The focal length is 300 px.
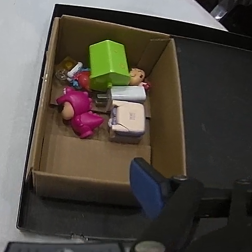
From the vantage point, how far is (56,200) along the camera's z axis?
33.7 centimetres

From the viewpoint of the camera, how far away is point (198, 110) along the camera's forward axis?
0.449 meters

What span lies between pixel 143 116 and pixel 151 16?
0.196 m

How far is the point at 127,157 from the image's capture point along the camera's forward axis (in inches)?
14.55

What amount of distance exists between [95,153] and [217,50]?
30.6cm

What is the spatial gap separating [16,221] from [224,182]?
0.933ft

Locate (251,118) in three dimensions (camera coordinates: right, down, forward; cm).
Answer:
(21.4, -0.7, 47.0)

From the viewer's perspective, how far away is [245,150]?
0.442 m

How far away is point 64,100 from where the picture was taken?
0.352 metres

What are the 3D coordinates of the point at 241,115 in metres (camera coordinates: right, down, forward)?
(0.194, -0.013, 0.467)

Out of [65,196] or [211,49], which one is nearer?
[65,196]

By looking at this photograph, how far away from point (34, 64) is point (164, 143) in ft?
0.723

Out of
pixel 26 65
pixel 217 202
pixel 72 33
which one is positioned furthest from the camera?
pixel 26 65

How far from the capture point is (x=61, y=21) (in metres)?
0.335

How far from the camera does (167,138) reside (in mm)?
344

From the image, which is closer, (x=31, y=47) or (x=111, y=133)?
(x=111, y=133)

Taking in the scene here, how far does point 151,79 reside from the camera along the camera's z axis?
0.419 metres
